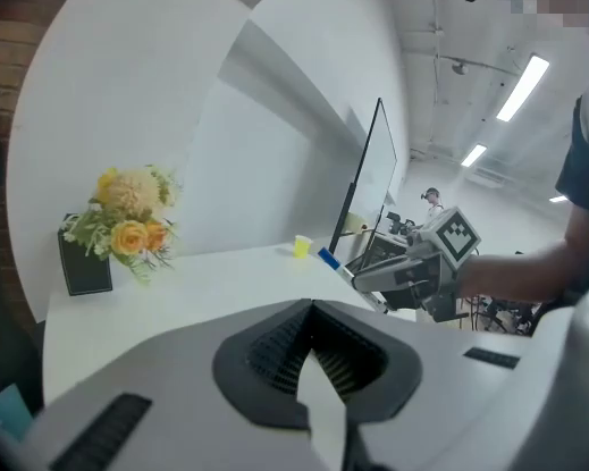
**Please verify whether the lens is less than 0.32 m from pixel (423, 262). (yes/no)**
yes

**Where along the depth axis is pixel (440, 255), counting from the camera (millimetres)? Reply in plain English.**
From the lens, pixel (440, 255) is about 179 mm away.

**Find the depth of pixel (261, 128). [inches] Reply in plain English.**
Pixel (261, 128) sits 26 in from the camera.

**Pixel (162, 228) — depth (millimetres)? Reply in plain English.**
Looking through the camera, pixel (162, 228) is about 207 mm away.

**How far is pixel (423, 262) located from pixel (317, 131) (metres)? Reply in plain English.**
Going straight from pixel (423, 262) to pixel (317, 131) covers 1.00 m.

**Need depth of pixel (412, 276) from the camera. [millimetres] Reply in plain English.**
The range from the camera to pixel (412, 276) is 200 mm.

